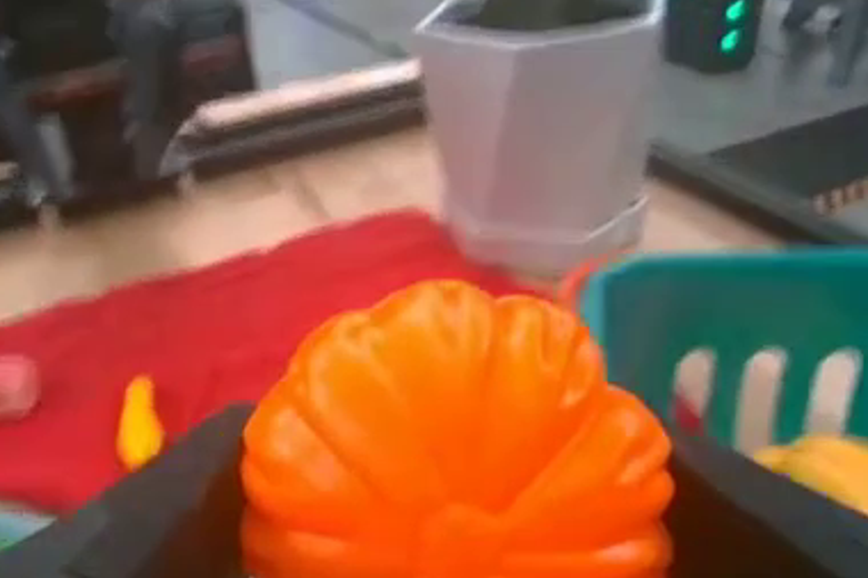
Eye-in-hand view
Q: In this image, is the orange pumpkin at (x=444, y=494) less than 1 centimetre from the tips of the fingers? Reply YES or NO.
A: NO
